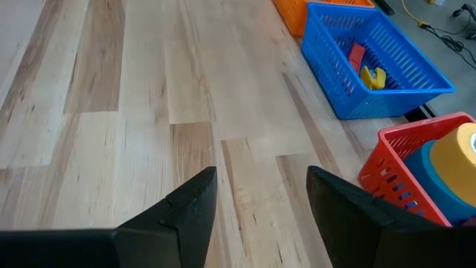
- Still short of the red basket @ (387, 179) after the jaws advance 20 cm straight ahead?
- No
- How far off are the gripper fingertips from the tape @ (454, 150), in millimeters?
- ~151 mm
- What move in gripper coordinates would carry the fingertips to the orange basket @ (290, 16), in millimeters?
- Right: 56 mm; up: 93 mm; forward: 281 mm
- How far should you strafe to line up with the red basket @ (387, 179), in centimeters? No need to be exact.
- Right: 10 cm
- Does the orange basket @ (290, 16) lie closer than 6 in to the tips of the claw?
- No
